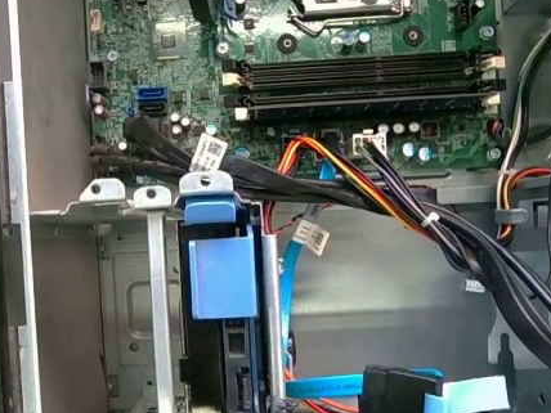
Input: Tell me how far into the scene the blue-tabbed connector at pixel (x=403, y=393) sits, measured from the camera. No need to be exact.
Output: ~110 millimetres
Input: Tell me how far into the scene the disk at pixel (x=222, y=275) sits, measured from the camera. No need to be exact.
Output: ~163 millimetres
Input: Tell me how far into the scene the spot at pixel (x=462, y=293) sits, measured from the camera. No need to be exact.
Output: ~330 millimetres
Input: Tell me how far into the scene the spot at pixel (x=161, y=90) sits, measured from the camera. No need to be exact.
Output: ~301 millimetres
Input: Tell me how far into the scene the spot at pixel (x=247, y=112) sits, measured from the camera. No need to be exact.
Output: ~291 millimetres
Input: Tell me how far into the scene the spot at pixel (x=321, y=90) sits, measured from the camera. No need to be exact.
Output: ~305 millimetres
